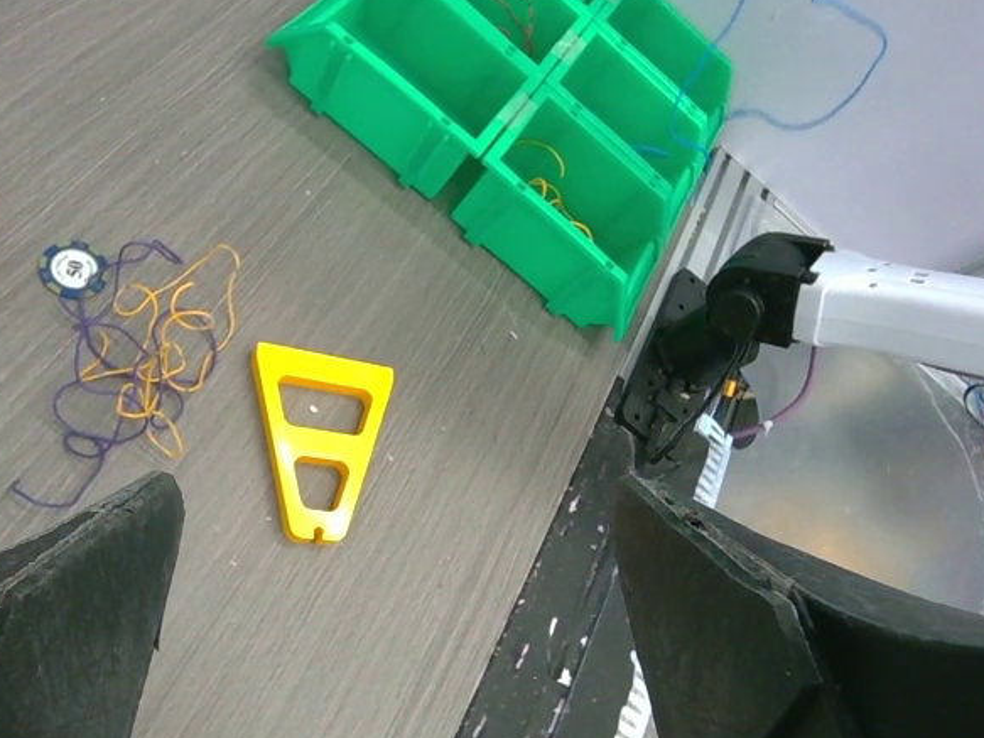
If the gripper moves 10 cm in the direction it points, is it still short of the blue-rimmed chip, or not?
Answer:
yep
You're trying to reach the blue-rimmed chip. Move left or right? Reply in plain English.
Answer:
I'd say left.
